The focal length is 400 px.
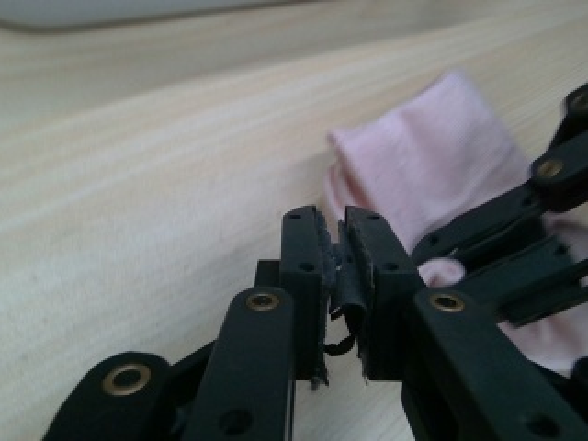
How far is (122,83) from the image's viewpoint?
6.24 inches

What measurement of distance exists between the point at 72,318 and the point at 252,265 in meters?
0.054

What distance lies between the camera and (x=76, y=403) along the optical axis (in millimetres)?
49

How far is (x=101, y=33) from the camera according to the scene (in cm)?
17.0

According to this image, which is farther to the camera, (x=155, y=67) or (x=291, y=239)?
(x=155, y=67)

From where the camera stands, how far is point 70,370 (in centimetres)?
10.2

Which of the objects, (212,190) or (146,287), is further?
(212,190)

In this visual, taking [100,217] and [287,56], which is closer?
[100,217]

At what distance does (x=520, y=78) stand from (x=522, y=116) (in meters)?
0.041

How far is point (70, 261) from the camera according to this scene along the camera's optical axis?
117mm

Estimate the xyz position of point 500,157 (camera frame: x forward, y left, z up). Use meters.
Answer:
(0.143, -0.074, 0.023)

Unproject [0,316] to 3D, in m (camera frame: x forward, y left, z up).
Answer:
(0.104, 0.077, -0.025)

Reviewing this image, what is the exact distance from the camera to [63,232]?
0.395 feet

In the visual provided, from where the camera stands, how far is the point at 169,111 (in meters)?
0.158

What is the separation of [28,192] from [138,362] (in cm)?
9.7

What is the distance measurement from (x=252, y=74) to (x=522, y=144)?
148mm

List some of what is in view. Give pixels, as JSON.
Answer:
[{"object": "soft pink knitted sock", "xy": [440, 157]}]

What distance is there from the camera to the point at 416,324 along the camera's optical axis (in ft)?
0.191
